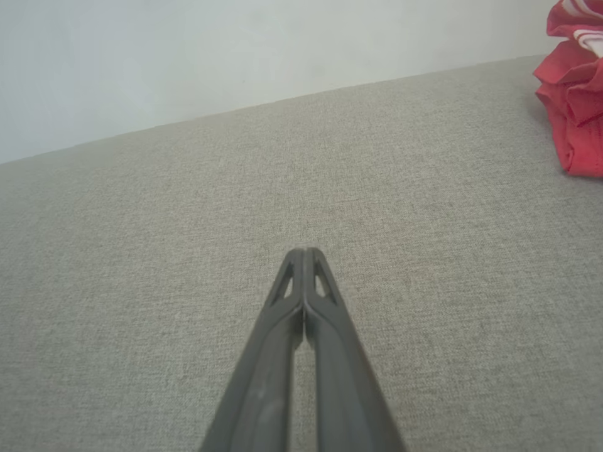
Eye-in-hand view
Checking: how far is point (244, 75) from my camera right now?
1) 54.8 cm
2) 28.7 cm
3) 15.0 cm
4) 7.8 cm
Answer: 1
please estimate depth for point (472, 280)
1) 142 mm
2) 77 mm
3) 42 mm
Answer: 1
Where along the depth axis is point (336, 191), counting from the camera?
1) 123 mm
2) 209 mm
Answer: 2
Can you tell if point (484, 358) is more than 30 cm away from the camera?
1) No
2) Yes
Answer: 1
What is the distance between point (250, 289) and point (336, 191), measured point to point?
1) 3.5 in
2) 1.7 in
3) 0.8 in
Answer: 1
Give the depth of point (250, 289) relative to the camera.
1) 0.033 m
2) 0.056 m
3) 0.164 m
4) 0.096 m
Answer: 3
